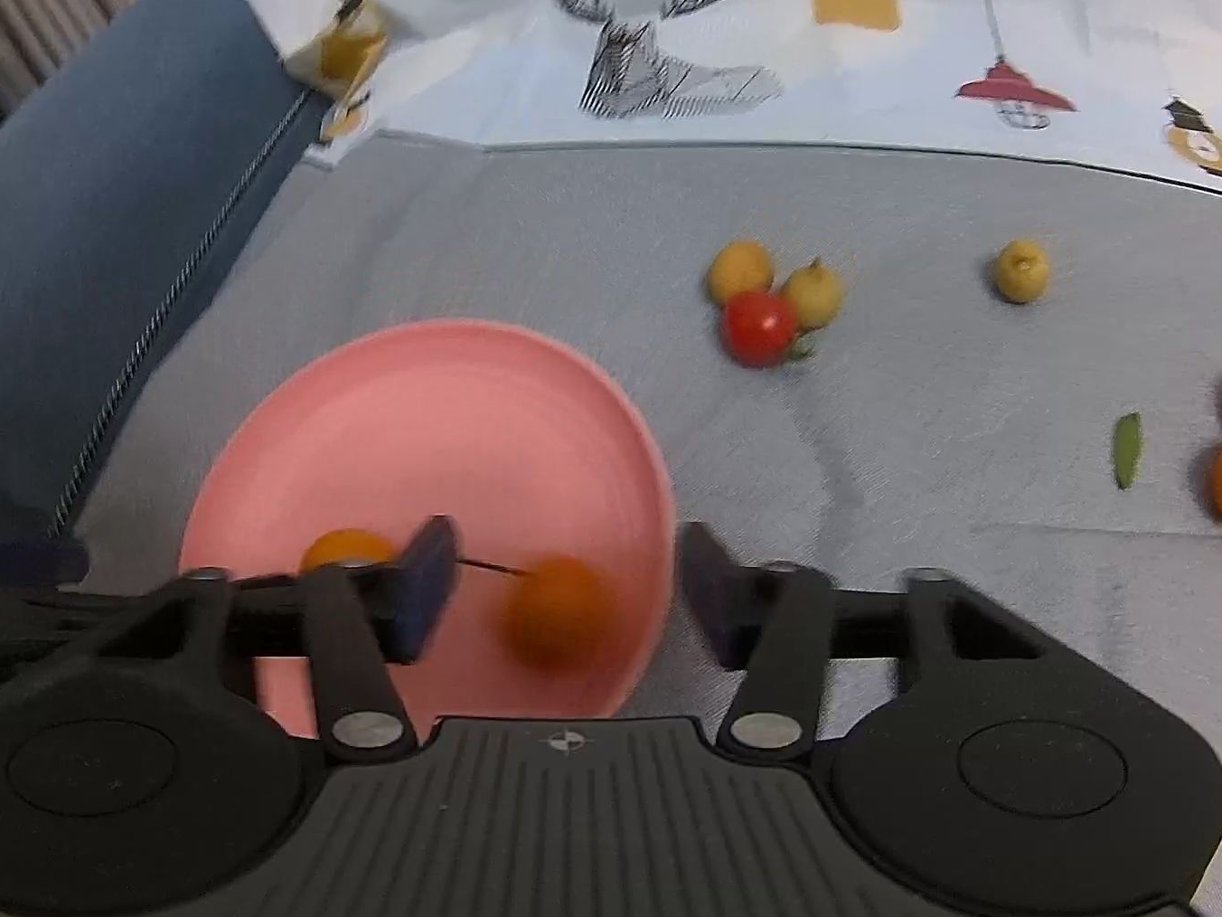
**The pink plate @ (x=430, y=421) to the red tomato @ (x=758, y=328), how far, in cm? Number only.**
14.1

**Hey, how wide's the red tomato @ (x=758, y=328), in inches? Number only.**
1.3

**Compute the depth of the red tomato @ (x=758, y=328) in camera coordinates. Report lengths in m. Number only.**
0.263

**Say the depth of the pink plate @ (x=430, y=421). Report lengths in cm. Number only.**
28.2

